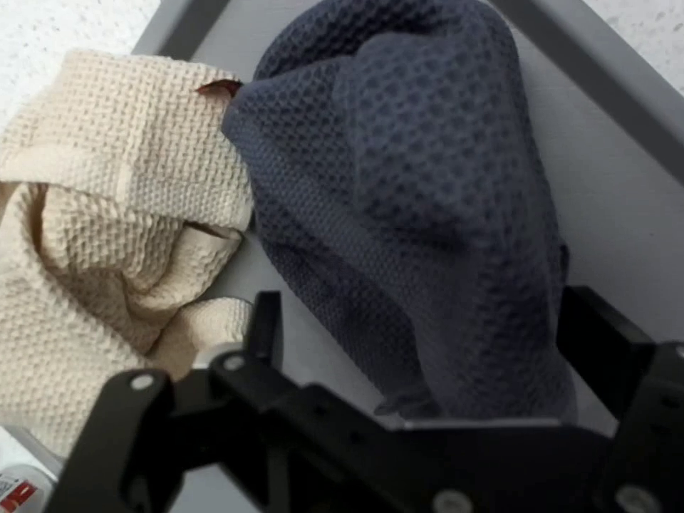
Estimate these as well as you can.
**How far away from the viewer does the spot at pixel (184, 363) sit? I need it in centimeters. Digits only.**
27.6

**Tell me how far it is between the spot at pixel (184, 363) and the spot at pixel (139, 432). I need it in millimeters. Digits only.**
191

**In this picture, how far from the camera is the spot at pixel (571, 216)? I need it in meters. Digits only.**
0.241

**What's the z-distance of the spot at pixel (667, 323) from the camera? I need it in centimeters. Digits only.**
24.6

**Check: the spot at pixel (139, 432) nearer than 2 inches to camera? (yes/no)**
no

